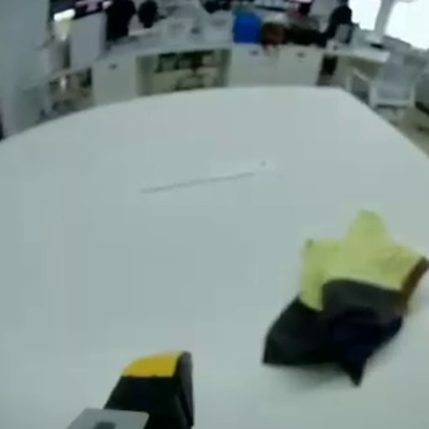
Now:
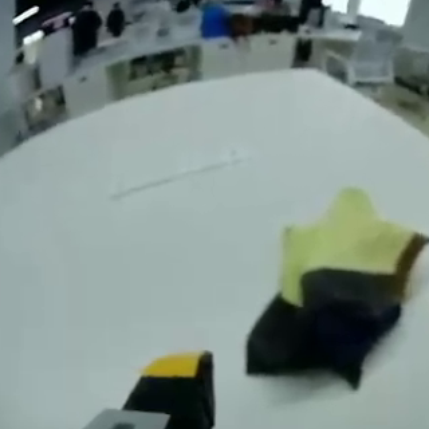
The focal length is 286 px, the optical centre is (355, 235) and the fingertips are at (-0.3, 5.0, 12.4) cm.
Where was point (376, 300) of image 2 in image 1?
[384, 311]
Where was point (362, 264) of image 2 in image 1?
[375, 279]
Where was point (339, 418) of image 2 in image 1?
[341, 410]
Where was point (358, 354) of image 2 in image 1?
[362, 357]
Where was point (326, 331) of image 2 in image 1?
[342, 334]
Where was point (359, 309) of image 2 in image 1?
[369, 316]
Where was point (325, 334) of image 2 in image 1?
[341, 336]
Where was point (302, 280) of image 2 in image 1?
[323, 288]
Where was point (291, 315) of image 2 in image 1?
[313, 317]
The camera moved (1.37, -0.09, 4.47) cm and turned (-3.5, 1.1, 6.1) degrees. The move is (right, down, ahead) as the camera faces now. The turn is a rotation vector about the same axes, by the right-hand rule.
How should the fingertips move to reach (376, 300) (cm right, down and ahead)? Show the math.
Same point in image 1: (384, 311)
Lens distortion: too large to triangulate
Estimated depth ≈ 24.8 cm
Right of the camera = (x - centre x) × depth / focal length = (376 - 355) × 24.8 / 286 = 1.8 cm
Down from the camera = (y - centre y) × depth / focal length = (300 - 235) × 24.8 / 286 = 5.6 cm
Offset = (right, down, depth) - fingertips = (1.8, 5.6, 24.8) - (-0.3, 5.0, 12.4) = (2.1, 0.6, 12.4) cm
Between the fingers? no
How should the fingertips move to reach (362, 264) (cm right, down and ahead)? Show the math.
Same point in image 1: (375, 279)
Lens distortion: small
Without the rotation = (375, 279) rotated by (3.5, -1.1, -6.1) degrees = (373, 259)
Parallax in x = 373 - 362 = 11 px
Pixels from centre = 373 - 355 = 18 px
Depth = (focal length × move right - pixels from centre × move ahead) / parallax = (286 × 1.37 - 18 × 4.47) / 11 = (391.82 - 80.46) / 11 = 311.36 / 11 = 28.3 cm
Right of the camera = (x - centre x) × depth / focal length = (362 - 355) × 28.3 / 286 = 0.7 cm
Down from the camera = (y - centre y) × depth / focal length = (264 - 235) × 28.3 / 286 = 2.9 cm
Offset = (right, down, depth) - fingertips = (0.7, 2.9, 28.3) - (-0.3, 5.0, 12.4) = (1.0, -2.1, 15.9) cm
Between the fingers? no
